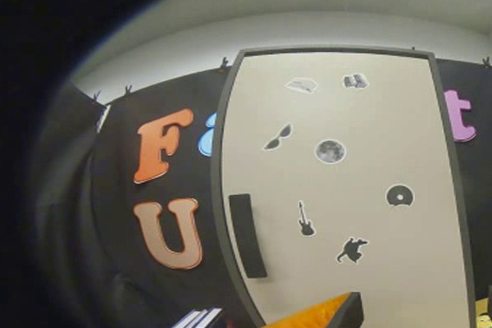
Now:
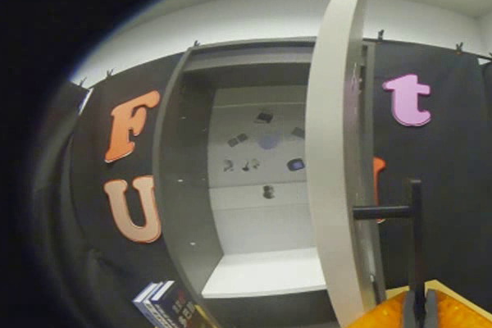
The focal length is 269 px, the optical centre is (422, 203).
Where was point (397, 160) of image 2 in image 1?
hidden
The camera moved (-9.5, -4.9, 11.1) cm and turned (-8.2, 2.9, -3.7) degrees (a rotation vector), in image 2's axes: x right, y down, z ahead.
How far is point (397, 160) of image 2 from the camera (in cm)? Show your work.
In image 1: hidden, so can't triangulate
Depth ≈ 110.9 cm
